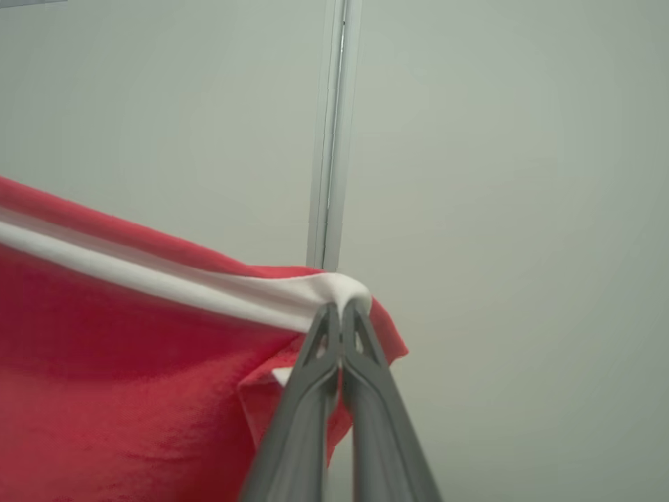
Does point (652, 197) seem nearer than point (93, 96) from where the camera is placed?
Yes

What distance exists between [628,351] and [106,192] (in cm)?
118.0

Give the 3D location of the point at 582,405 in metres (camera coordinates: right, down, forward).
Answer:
(0.497, 0.309, 0.654)

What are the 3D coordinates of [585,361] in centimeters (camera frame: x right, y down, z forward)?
(49.5, 21.7, 65.1)

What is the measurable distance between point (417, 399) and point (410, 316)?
182 mm

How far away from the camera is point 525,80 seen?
2.182 ft

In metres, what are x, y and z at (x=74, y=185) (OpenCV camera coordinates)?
(-0.636, -0.160, 0.839)

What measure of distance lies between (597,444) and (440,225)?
54.9 centimetres

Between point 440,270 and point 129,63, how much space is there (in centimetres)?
83.1

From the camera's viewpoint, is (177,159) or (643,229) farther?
(177,159)

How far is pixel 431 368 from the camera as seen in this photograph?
70.7cm

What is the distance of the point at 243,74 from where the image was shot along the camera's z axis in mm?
755

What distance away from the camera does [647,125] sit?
627mm

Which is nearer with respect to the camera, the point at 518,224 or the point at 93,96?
the point at 518,224

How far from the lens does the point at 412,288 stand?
711 millimetres

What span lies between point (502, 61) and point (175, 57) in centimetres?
68.0

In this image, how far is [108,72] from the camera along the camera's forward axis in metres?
0.810

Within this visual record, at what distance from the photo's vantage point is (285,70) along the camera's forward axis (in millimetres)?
738

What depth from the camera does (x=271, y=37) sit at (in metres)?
0.741

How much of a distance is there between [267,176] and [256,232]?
12.4 centimetres

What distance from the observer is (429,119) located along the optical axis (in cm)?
69.7
